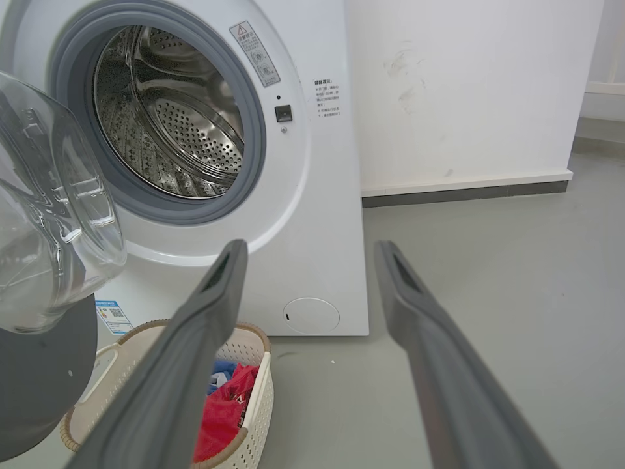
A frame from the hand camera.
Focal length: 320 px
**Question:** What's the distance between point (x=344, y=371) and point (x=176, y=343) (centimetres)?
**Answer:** 62.4

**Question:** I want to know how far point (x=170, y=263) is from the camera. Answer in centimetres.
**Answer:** 60.4

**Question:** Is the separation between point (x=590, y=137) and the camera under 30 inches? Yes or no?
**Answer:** No

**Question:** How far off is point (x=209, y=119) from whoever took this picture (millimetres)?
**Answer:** 834

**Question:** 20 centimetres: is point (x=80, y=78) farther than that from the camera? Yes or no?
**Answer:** Yes

